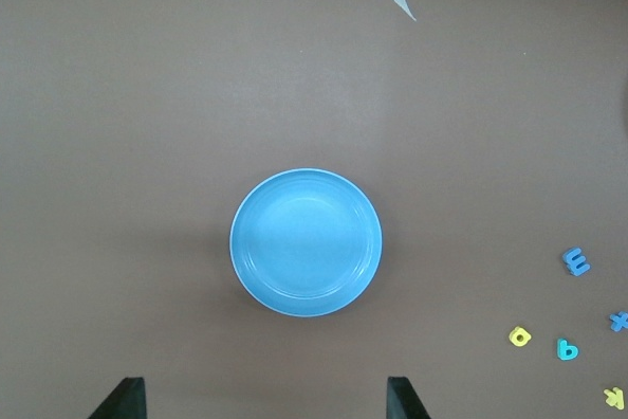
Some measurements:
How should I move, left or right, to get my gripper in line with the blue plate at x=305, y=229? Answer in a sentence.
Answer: To reach the blue plate, the hand has to go right.
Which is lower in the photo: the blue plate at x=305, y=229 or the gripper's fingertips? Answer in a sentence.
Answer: In the photo, the gripper's fingertips appear lower than the blue plate at x=305, y=229.
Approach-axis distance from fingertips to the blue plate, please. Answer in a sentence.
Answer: The gripper's remaining advance to be level with the blue plate is 388 mm.
